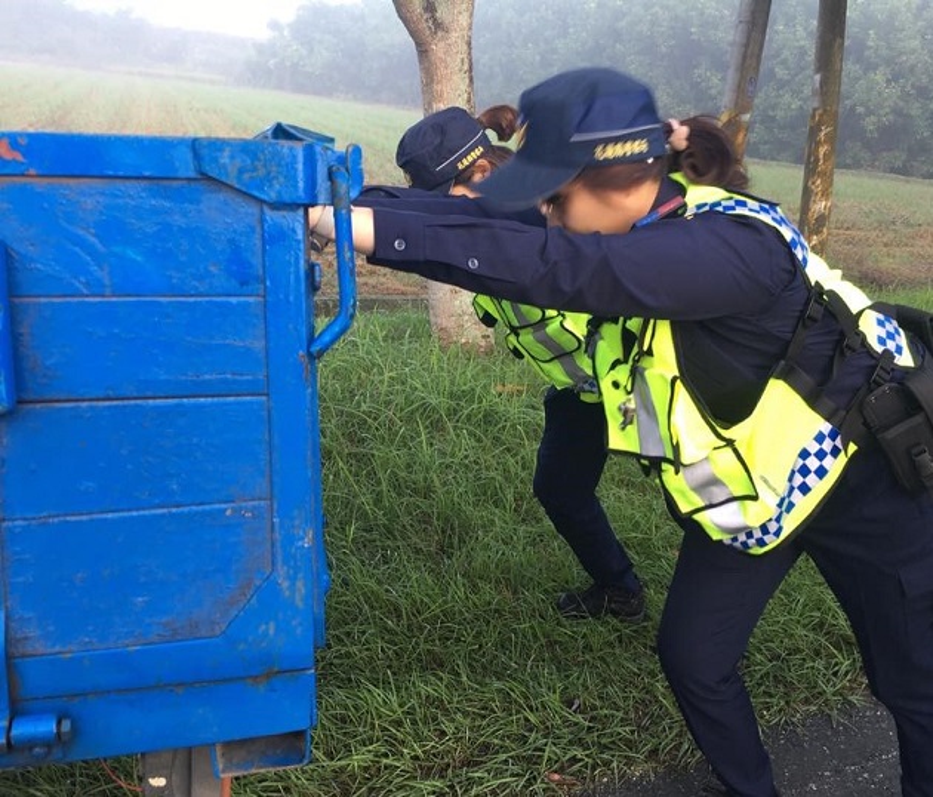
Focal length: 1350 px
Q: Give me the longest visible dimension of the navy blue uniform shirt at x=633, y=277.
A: 0.83 m
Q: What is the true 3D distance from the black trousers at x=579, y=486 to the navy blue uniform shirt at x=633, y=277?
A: 1.04 m
